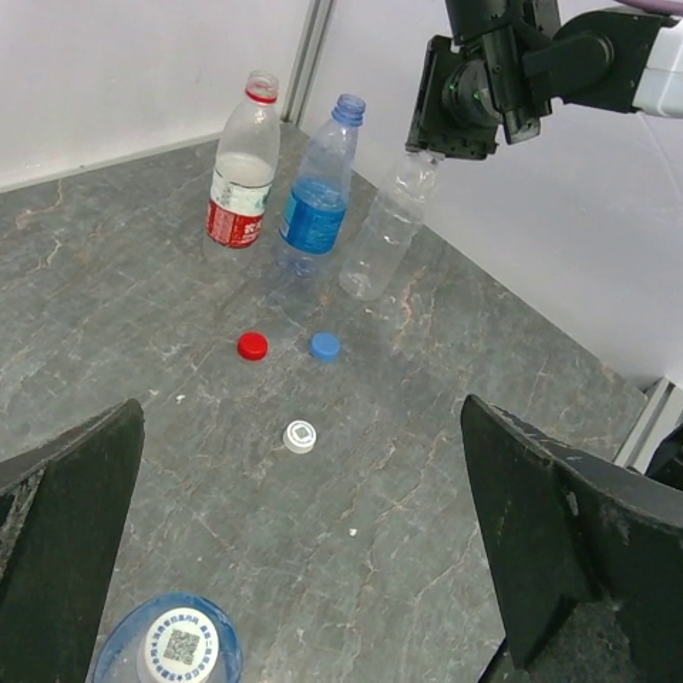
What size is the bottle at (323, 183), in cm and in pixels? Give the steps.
Physical span ≈ 21.5 cm
Edge pixels: (296, 273), (351, 95)
Apparent span = √((351 - 296)² + (273 - 95)²) = 186 px
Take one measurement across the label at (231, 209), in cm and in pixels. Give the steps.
Physical span ≈ 5.8 cm
Edge pixels: (209, 204), (262, 217)
Apparent span = √((262 - 209)² + (217 - 204)²) = 55 px
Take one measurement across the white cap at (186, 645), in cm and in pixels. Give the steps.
Physical span ≈ 2.9 cm
Edge pixels: (143, 645), (218, 645)
Apparent span = 218 - 143 = 75 px
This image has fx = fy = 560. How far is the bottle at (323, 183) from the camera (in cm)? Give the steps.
Depth = focal length × physical span / apparent span = 560 × 21.5 / 186 = 64.7 cm
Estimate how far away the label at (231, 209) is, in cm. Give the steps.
Depth = focal length × physical span / apparent span = 560 × 5.8 / 55 = 59.1 cm
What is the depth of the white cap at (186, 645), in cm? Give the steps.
Depth = focal length × physical span / apparent span = 560 × 2.9 / 75 = 21.7 cm
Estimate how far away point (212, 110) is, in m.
0.858
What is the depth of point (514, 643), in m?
0.113
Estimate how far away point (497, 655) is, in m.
0.463
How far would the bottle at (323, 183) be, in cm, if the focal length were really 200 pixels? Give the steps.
Depth = focal length × physical span / apparent span = 200 × 21.5 / 186 = 23.1 cm
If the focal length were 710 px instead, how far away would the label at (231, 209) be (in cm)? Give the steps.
Depth = focal length × physical span / apparent span = 710 × 5.8 / 55 = 74.9 cm
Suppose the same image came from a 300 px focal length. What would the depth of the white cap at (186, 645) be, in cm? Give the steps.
Depth = focal length × physical span / apparent span = 300 × 2.9 / 75 = 11.6 cm
